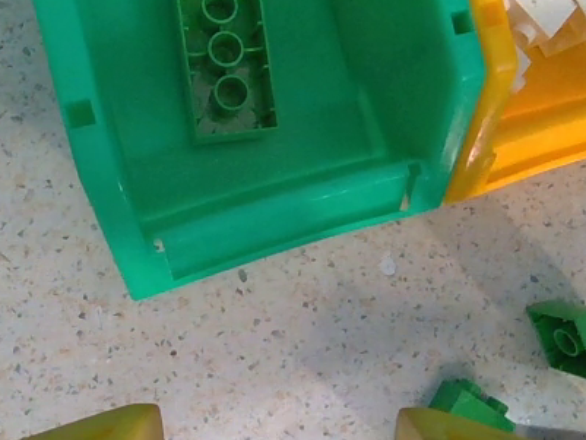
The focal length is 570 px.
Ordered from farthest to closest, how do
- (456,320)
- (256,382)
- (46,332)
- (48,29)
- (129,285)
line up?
(456,320) > (256,382) > (46,332) > (129,285) > (48,29)

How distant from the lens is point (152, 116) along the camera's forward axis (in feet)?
0.72

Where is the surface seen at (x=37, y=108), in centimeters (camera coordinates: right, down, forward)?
(-9.8, -4.2, 21.3)

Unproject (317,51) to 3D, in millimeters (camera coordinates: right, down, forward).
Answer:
(10, -69, 236)

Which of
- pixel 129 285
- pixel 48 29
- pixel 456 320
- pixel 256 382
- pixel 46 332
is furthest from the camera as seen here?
pixel 456 320

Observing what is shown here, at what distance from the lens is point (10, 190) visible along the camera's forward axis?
0.21 meters

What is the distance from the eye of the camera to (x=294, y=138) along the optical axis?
0.766 feet

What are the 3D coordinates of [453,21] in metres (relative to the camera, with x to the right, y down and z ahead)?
(0.049, -0.060, 0.175)

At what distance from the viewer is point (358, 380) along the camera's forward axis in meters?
0.24

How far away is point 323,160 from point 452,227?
0.07 meters

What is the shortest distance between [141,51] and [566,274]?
0.21 m

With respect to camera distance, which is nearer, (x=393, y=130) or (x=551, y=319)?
(x=393, y=130)

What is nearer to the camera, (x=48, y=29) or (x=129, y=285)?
(x=48, y=29)

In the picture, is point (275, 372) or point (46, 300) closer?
point (46, 300)

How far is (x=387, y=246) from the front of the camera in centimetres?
24.8

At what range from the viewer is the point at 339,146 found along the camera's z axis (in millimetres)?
238

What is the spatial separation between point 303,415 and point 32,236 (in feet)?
0.43

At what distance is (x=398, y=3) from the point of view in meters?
0.19

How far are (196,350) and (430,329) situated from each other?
103mm

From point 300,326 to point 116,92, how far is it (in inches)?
4.68

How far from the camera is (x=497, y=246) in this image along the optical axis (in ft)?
0.86

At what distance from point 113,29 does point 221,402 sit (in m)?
0.15

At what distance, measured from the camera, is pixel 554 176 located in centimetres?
27.0
